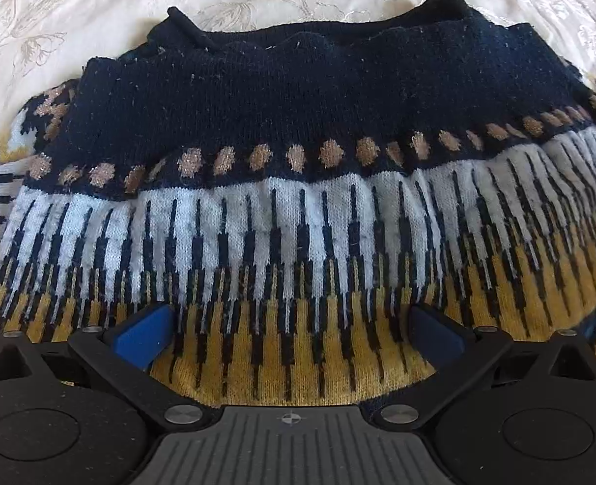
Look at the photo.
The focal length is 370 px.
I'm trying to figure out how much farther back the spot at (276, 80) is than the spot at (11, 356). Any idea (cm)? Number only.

8.9

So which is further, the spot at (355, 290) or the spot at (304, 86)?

spot at (304, 86)

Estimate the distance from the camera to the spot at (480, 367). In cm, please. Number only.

7.6

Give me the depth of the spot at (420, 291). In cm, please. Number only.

13.9

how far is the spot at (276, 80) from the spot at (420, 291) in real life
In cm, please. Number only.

11.4

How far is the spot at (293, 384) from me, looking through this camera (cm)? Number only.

12.9

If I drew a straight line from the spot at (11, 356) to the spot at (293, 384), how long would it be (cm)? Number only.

9.6

